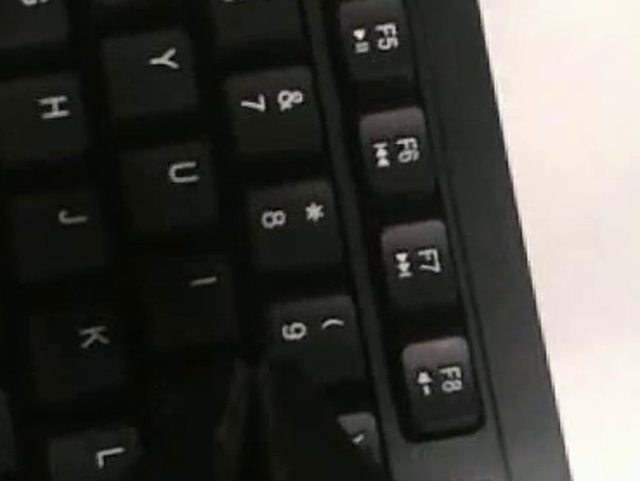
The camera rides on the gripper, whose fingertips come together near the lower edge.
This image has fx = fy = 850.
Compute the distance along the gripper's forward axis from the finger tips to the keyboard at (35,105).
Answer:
Estimated 3.8 cm.
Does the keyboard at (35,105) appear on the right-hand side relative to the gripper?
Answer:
no
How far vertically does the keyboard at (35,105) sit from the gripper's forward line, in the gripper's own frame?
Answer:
Jog 4.3 cm up.
